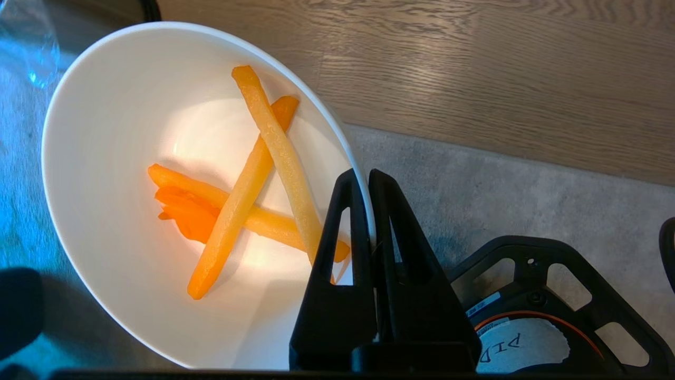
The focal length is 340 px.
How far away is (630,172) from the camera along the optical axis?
65.6cm

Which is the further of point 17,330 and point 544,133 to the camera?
point 17,330

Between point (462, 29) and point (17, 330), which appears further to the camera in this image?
point (17, 330)

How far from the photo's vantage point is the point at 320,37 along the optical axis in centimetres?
71.8

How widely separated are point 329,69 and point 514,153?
42.2 cm

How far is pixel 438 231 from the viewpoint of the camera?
0.745m

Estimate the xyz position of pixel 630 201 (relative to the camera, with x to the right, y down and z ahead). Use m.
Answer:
(0.579, 0.020, 0.666)

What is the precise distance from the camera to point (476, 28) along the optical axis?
0.662m

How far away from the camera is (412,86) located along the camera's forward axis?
70.3cm

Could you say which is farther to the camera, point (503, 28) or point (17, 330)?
point (17, 330)

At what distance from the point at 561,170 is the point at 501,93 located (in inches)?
7.81

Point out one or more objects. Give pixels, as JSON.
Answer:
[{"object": "scraps", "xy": [248, 196]}, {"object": "dish", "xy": [132, 132]}]

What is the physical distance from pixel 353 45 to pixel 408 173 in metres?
0.296

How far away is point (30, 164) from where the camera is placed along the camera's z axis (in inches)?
36.48

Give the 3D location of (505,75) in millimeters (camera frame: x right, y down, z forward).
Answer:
(329, -229, 667)

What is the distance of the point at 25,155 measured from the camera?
92.5 cm

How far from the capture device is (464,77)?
682 millimetres

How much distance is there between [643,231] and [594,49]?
373 millimetres
